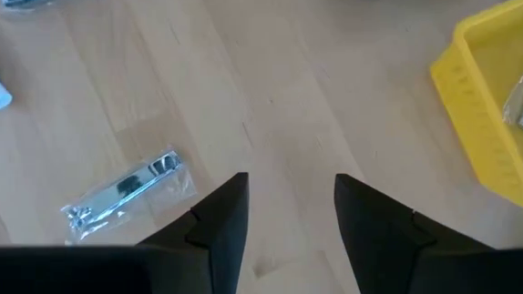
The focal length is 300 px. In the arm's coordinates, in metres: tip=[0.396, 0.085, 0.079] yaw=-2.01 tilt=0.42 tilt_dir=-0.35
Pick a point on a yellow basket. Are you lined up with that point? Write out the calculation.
Yellow basket: at (480, 86)
Going straight down, the gripper lands at: (288, 172)
Gap right in the image ≈ 0.093 m
Gap up in the image ≈ 0.046 m
Image right, in the arm's axes = (cos(yaw), sin(yaw)) = (cos(-2.01), sin(-2.01)) = (-0.425, -0.905)
Image up, in the arm's axes = (-sin(yaw), cos(yaw)) = (0.905, -0.425)
Move = gap right × image right + gap up × image up = 0.093 × (-0.425, -0.905) + 0.046 × (0.905, -0.425) = (0.002, -0.104) m
New position = tip + move = (0.396, 0.085) + (0.002, -0.104) = (0.398, -0.019) m
Distance to move = √(0.002² + (-0.104)²) = 0.104 m
Lined up (within 0.02 m)? 0.104 ≥ 0.02, so no
